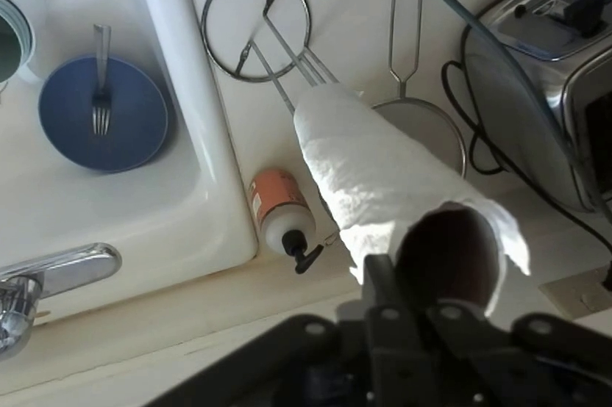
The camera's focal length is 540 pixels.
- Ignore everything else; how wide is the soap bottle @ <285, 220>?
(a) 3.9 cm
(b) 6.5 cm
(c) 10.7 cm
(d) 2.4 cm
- b
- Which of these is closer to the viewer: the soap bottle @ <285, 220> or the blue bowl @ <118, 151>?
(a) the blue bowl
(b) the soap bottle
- b
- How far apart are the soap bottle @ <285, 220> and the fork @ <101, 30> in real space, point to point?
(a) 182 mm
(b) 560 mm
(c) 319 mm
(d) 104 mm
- c
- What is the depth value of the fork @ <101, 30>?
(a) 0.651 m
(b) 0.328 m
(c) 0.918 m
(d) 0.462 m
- a
